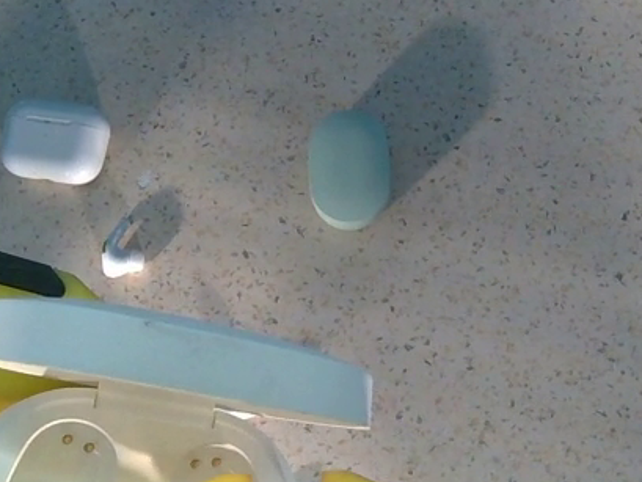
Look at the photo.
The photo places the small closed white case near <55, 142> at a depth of 33 centimeters.
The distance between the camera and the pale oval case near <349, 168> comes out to 31 centimeters.
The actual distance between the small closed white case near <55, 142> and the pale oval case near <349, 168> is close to 16 centimeters.
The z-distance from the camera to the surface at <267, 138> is 34 centimeters.
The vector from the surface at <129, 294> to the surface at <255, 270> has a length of 7 centimeters.
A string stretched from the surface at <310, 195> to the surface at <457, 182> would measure 8 centimeters.
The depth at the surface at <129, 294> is 33 centimeters.
